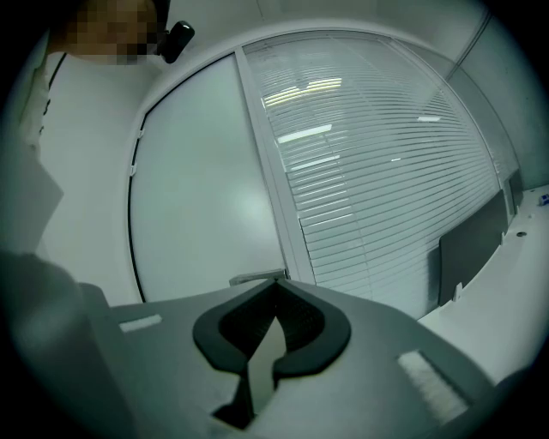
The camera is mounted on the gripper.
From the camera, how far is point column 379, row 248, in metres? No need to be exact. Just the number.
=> 0.29
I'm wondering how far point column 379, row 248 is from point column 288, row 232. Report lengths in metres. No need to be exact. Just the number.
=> 0.25
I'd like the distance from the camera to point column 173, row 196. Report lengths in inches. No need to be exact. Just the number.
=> 17
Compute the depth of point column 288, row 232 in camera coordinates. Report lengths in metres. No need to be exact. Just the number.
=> 0.32
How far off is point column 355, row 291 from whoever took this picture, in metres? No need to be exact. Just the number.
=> 0.29
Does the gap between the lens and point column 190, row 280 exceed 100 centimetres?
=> Nope
